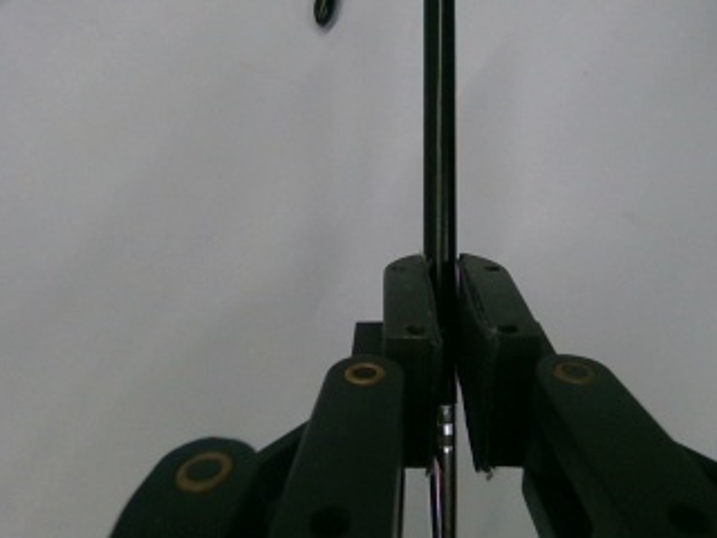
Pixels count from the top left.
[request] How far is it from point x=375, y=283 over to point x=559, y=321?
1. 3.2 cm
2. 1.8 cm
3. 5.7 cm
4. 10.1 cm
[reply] 3.
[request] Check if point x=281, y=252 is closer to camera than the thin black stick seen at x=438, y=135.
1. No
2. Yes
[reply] 1.
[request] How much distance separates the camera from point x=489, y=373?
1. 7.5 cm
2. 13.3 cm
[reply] 1.
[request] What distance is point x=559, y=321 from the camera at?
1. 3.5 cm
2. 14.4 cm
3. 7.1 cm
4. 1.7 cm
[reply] 2.
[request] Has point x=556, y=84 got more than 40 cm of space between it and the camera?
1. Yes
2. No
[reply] 2.
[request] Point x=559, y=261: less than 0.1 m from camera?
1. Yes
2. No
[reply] 2.
